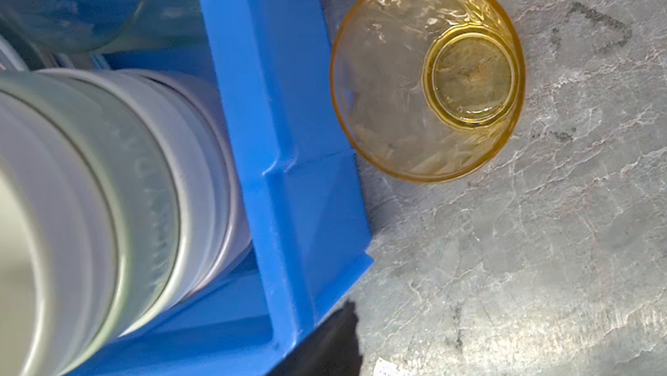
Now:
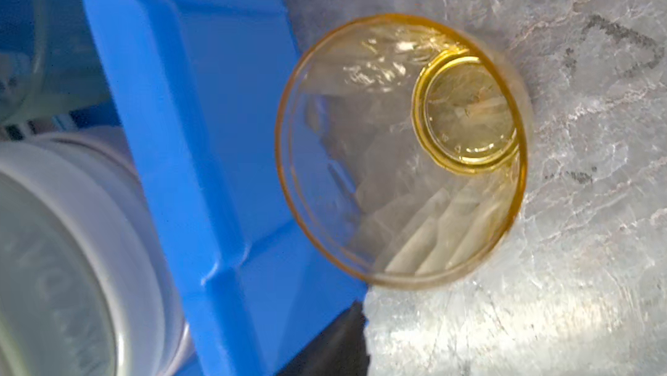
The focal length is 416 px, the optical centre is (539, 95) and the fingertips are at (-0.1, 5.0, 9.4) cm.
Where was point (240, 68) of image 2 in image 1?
[288, 26]
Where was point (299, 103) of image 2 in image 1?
[347, 46]
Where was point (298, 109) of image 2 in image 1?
[346, 50]
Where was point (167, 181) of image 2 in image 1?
[243, 93]
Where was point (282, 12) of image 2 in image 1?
out of view
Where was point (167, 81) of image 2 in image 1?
[252, 16]
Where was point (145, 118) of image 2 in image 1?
[230, 43]
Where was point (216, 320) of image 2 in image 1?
[271, 210]
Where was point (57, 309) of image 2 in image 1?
[146, 187]
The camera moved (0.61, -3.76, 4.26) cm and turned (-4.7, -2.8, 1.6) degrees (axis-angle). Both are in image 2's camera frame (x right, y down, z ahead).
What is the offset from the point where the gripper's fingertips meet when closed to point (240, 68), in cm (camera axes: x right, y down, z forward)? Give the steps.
In image 1: (288, 26)
Lens distortion: small
Without the rotation = (288, 26) rotated by (4.7, 2.8, -1.6) degrees = (309, 0)
Parallax in x = 309 − 240 = 69 px
Pixels from centre = 309 − 539 = -230 px
Depth = (focal length × move right − pixels from centre × move ahead) / parallax = (416 × 0.61 − (-230) × 4.26) / 69 = (253.76 − (-979.8)) / 69 = 1233.56 / 69 = 17.9 cm
Right of the camera = (x − centre x) × depth / focal length = (240 − 539) × 17.9 / 416 = -12.9 cm
Down from the camera = (y − centre y) × depth / focal length = (68 − 95) × 17.9 / 416 = -1.2 cm
Offset = (right, down, depth) − fingertips = (-12.9, -1.2, 17.9) − (-0.1, 5.0, 9.4) = (-12.8, -6.2, 8.5) cm
Is that point where the fingertips would close? no
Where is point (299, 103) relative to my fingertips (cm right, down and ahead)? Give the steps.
In image 1: (347, 46)
Lens distortion: small
Without the rotation = (347, 46) rotated by (4.7, 2.8, -1.6) degrees = (367, 17)
Parallax in y = 17 − 103 = -86 px
Pixels from centre = 17 − 95 = -78 px
Depth = (focal length × move down − pixels from centre × move ahead) / parallax = (416 × (-3.76) − (-78) × 4.26) / (-86) = (-1564.16 − (-332.28)) / (-86) = -1231.88 / (-86) = 14.3 cm
Right of the camera = (x − centre x) × depth / focal length = (299 − 539) × 14.3 / 416 = -8.2 cm
Down from the camera = (y − centre y) × depth / focal length = (103 − 95) × 14.3 / 416 = 0.3 cm
Offset = (right, down, depth) − fingertips = (-8.2, 0.3, 14.3) − (-0.1, 5.0, 9.4) = (-8.1, -4.7, 4.9) cm
Is that point where the fingertips would close? no
